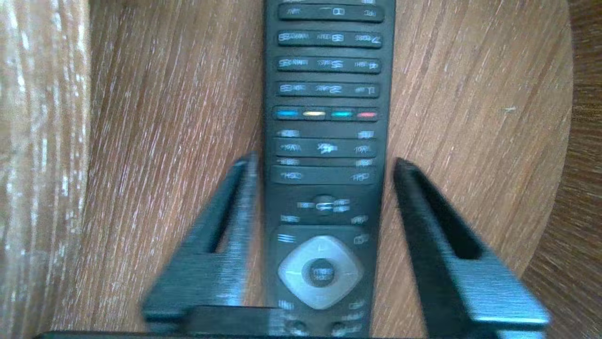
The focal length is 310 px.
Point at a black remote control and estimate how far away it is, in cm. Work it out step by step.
Location: (329, 36)
Opposite edges: (264, 167), (384, 168)
Apparent size = sqrt((384 - 264)^2 + (168 - 167)^2) = 120 px
Real size: about 4.3 cm
Distance = focal length * real size / apparent size = 310 * 4.3 / 120 = 11.1 cm
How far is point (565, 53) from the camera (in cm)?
14.2
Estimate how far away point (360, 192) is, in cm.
11.0
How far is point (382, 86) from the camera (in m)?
0.107
